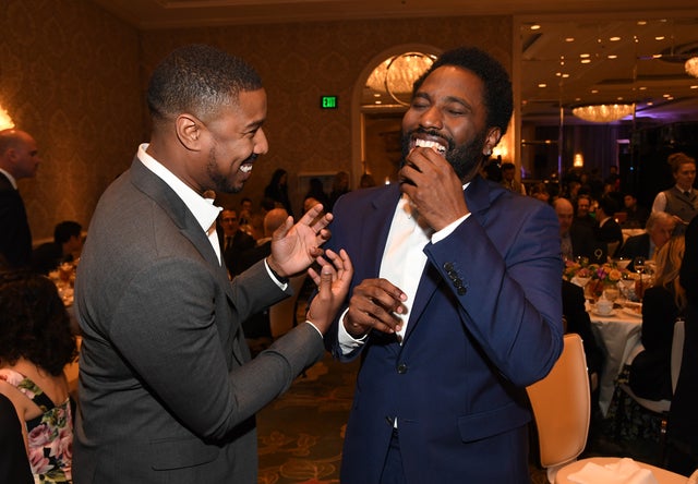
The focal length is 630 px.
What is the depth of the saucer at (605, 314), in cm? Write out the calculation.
Edges: (591, 314), (615, 314)
True size ≈ 15.8 cm
Size in the image = 615 - 591 = 24 px
Depth = focal length × true size / size in the image = 630 × 15.8 / 24 = 414.8 cm
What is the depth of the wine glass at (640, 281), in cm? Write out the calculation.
Edges: (639, 257), (639, 300)
True size ≈ 31.1 cm
Size in the image = 300 - 257 = 43 px
Depth = focal length × true size / size in the image = 630 × 31.1 / 43 = 455.7 cm
